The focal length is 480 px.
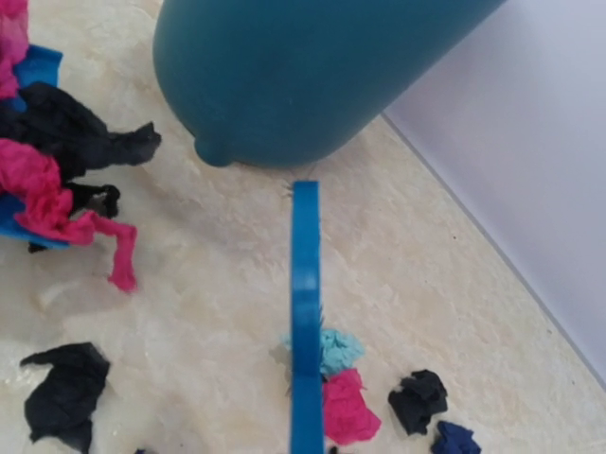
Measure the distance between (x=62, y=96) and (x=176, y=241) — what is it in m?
0.15

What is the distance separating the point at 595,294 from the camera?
22.02 inches

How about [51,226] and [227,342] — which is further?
[227,342]

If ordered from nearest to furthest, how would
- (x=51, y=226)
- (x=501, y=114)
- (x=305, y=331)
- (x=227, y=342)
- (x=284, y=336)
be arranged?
1. (x=305, y=331)
2. (x=51, y=226)
3. (x=227, y=342)
4. (x=284, y=336)
5. (x=501, y=114)

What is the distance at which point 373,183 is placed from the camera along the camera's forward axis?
0.51 meters

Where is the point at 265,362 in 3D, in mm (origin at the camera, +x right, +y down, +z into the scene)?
(-23, 97, 338)

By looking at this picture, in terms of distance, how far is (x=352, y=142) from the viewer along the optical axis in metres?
0.53

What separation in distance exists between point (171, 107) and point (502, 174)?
15.68 inches

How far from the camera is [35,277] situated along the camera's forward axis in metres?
0.28

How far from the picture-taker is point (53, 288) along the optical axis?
0.28 m

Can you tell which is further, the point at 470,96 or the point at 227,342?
the point at 470,96

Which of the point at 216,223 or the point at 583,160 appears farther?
the point at 583,160

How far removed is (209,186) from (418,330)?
0.23 meters

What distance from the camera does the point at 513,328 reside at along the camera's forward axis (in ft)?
1.70

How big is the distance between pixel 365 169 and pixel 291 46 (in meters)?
0.24

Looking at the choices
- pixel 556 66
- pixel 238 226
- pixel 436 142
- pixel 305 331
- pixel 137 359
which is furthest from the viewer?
pixel 436 142

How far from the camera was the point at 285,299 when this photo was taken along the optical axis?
375 mm

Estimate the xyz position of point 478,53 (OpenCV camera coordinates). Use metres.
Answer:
(0.206, -0.199, 0.515)

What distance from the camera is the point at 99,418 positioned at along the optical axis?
260 millimetres

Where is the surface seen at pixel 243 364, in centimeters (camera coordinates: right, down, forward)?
(-3.8, 9.5, 32.8)

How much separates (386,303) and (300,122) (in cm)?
18.4

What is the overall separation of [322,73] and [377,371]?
23.8 centimetres

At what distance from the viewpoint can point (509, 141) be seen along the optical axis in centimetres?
54.2
